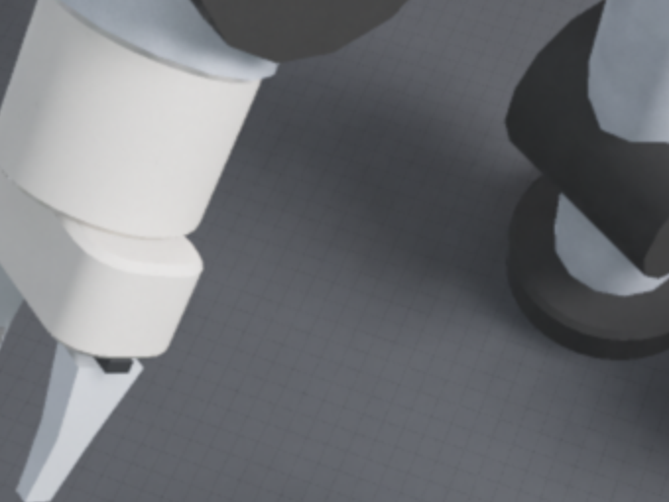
Would you say the surface at <644, 256> is behind the surface at <612, 355>, depth-wise, from the camera's view? Yes or no?

No.

Would you say the surface at <323, 48> is behind the surface at <583, 223>, depth-wise, from the camera's view? Yes or no?

No.

How far does the surface at <603, 286> lie from the point of view of this shot?

28.4 inches.

